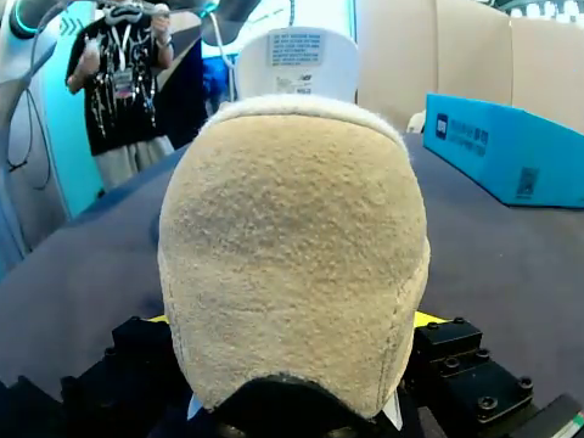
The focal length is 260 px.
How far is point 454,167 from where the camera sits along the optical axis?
428 millimetres

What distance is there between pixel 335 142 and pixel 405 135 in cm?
78.7

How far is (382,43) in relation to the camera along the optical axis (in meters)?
1.476

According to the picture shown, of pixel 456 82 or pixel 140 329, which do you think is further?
pixel 456 82

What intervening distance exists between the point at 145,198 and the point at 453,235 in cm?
39.6

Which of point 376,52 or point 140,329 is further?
point 376,52

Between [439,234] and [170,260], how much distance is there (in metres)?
0.249

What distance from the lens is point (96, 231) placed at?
249mm

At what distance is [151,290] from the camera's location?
6.77 inches

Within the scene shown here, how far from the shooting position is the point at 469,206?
0.920 feet

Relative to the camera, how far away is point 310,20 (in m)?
1.334

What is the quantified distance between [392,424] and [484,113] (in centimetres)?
44.4

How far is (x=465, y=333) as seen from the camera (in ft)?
0.216

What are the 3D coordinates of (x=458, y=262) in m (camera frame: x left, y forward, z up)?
(-0.144, 0.187, -0.039)

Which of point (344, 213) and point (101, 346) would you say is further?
point (101, 346)

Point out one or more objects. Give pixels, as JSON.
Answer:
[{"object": "printed tag", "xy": [296, 49]}]

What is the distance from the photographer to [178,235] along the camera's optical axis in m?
0.055

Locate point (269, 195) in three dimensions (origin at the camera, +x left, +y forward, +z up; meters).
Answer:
(0.004, 0.049, 0.005)
